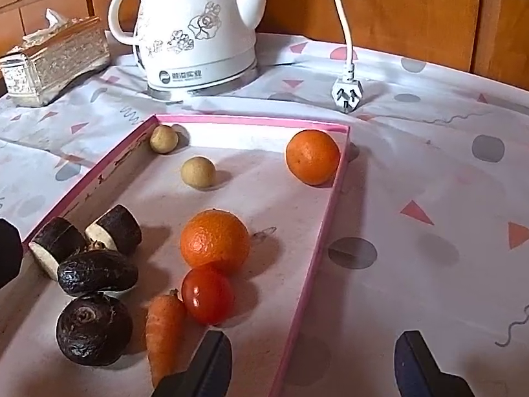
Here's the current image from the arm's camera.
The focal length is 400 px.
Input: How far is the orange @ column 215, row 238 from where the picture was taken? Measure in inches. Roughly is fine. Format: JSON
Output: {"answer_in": 8}
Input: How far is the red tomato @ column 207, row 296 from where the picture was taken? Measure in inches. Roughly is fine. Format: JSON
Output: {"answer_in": 8}
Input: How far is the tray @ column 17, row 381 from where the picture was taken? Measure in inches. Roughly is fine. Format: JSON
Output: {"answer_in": 7}
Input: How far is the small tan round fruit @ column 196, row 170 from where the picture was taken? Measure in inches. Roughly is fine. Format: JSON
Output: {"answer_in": 12}
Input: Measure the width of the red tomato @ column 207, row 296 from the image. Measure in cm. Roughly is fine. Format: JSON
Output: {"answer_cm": 3}
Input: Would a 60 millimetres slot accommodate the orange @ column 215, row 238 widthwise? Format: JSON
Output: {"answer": true}
